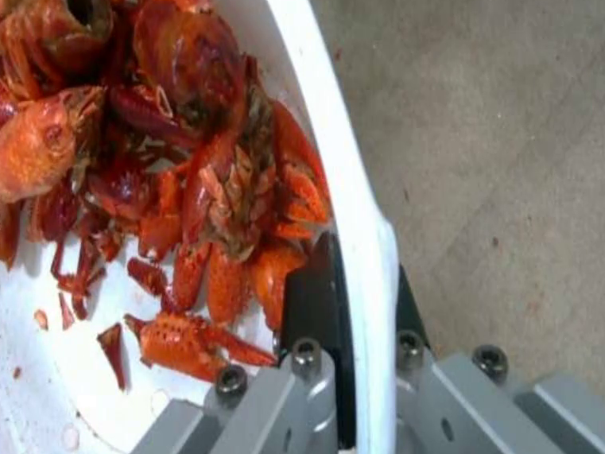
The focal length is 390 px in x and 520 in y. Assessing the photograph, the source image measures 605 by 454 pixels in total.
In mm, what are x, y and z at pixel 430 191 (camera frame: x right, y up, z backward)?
(224, 47, -674)

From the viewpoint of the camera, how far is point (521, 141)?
24.52 inches

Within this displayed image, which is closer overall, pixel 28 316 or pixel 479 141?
pixel 28 316

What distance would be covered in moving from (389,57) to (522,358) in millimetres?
449

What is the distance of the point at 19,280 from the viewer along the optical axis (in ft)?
0.69

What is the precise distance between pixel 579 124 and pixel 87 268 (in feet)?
2.26

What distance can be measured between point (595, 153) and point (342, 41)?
430mm

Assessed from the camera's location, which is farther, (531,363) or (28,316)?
(531,363)

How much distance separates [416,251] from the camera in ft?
2.27

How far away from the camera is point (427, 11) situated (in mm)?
647

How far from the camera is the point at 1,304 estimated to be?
0.695 feet

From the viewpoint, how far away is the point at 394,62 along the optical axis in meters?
0.67

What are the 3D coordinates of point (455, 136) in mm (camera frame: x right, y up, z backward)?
(260, 115, -652)

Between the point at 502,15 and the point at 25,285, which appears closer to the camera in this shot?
the point at 25,285

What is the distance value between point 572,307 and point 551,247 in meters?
0.08

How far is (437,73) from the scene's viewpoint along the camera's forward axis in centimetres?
65.1

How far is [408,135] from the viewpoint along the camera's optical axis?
2.218 ft
